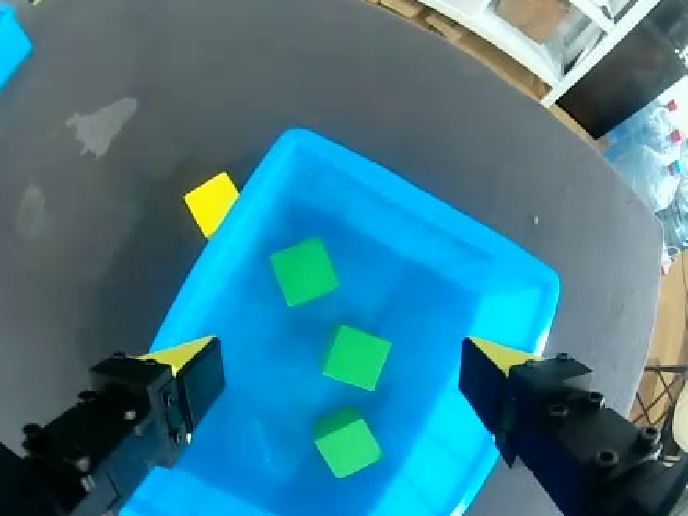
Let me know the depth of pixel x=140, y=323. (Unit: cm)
roughly 18.8 centimeters
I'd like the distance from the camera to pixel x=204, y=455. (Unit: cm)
roughly 17.4 centimeters
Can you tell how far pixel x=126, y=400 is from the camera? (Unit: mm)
roughly 57 millimeters
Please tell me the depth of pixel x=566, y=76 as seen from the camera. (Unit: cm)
roughly 98.2 centimeters
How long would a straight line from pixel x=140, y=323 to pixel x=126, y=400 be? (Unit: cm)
roughly 15.9 centimeters
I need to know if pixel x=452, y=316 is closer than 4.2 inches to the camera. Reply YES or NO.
NO
